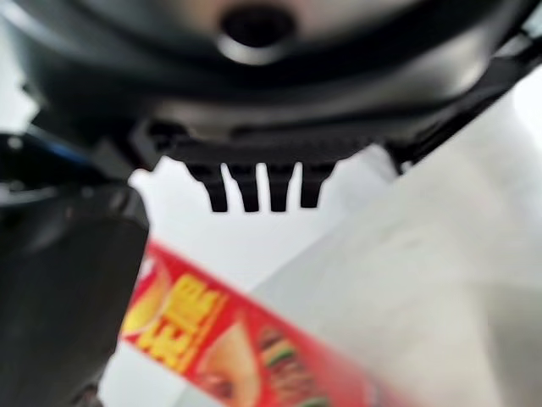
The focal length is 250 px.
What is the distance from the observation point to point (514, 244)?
139mm

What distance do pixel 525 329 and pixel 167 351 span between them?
19.4cm

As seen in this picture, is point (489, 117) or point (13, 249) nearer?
point (13, 249)

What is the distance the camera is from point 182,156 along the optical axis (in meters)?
0.08

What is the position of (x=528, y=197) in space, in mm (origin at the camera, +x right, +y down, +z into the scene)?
(148, -9, 144)

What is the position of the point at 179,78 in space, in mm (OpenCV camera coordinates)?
(-17, -26, 49)

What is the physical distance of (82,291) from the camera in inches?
2.81

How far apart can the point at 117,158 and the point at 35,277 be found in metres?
0.04

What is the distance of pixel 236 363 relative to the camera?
162mm

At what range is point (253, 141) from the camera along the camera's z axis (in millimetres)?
64

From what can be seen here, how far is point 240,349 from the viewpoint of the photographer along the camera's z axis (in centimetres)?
16.8

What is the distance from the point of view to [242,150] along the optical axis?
75 millimetres

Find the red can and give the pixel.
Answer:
(246, 348)

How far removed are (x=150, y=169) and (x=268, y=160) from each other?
0.04 m

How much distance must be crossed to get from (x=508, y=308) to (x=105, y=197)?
0.18 m

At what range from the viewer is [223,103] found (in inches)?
2.06

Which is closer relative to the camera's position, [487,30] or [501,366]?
[487,30]

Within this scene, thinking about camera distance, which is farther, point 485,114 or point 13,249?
point 485,114
